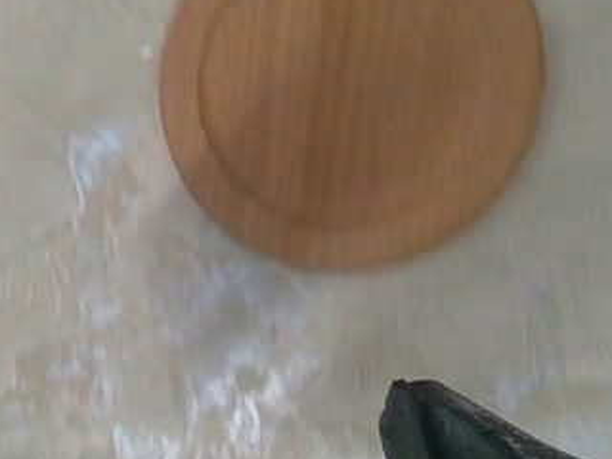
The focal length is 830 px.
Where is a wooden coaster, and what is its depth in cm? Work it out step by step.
Pixel: (354, 43)
Opposite edges: (161, 78), (544, 78)
Apparent size = 544 - 161 = 383 px
True size ≈ 9.0 cm
Depth = focal length * true size / apparent size = 830 * 9.0 / 383 = 19.5 cm
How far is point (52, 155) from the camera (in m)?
0.226
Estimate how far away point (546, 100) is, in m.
0.184
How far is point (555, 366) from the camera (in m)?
0.186
